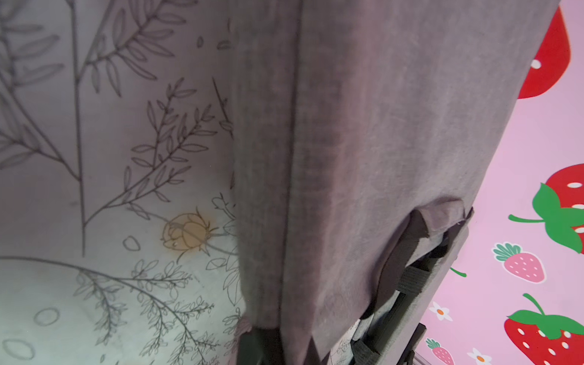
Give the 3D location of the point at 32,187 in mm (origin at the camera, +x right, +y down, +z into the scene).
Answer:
(-69, 1, 66)

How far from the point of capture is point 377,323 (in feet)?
1.230

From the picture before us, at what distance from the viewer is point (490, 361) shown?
26.44 inches

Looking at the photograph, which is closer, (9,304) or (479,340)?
(9,304)

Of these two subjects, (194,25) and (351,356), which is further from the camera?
(351,356)

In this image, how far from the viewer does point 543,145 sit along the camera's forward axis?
1.402 ft

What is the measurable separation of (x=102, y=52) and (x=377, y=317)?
412 millimetres

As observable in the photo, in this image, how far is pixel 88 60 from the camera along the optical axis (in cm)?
6.5

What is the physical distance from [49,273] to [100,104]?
0.051 m

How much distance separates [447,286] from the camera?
2.226ft

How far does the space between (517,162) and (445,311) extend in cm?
46.5

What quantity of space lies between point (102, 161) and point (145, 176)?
0.041 feet

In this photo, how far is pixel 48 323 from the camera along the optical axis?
0.257 ft

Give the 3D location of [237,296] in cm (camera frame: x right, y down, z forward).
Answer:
(-3.1, 6.0, 13.8)

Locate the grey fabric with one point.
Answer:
[368, 115]

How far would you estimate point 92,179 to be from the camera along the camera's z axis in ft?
0.243

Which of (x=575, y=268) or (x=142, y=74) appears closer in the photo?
(x=142, y=74)

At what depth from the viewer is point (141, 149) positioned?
80 mm
